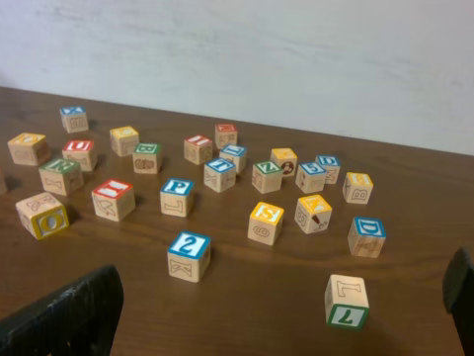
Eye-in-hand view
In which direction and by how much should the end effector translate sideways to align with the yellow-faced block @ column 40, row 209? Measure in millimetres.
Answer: The lateral offset of the yellow-faced block @ column 40, row 209 from the gripper fingertips is 229 millimetres left.
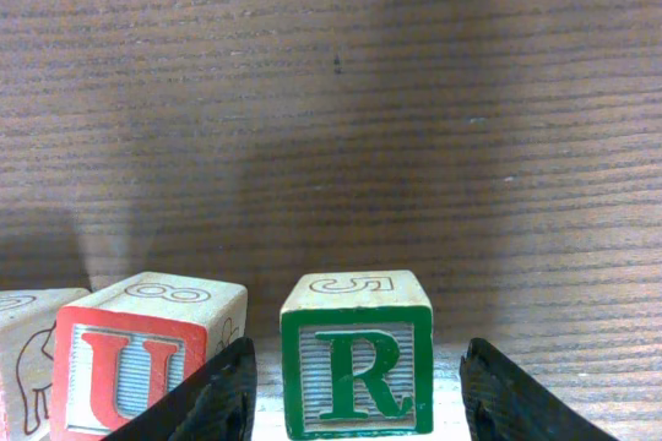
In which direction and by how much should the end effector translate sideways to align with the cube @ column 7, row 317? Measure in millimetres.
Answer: The lateral offset of the cube @ column 7, row 317 from the gripper fingertips is 73 millimetres left.
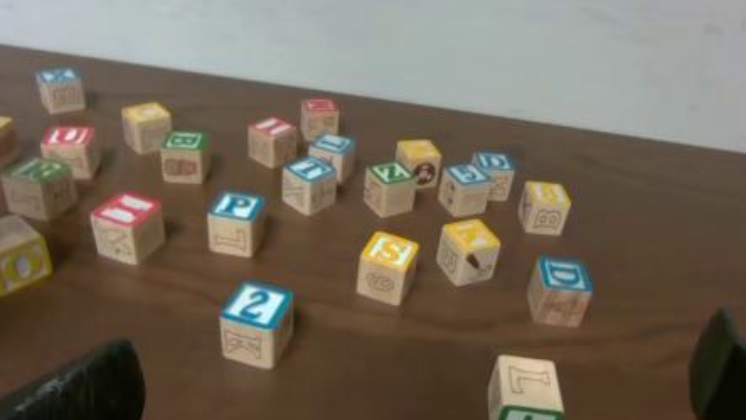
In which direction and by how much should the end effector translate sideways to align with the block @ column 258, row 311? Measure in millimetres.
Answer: The lateral offset of the block @ column 258, row 311 from the gripper fingertips is 81 millimetres left.
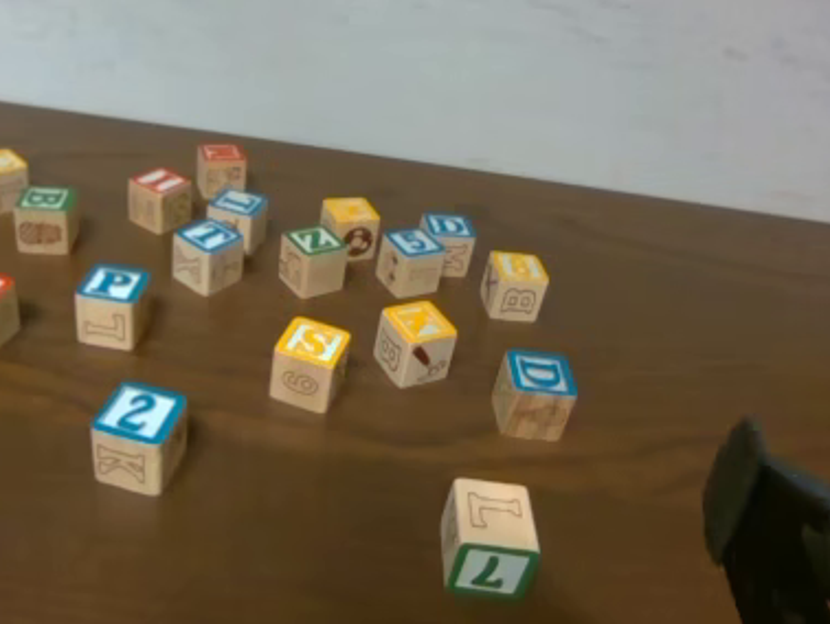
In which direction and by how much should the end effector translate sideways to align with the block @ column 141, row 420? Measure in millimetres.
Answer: The lateral offset of the block @ column 141, row 420 from the gripper fingertips is 81 millimetres left.
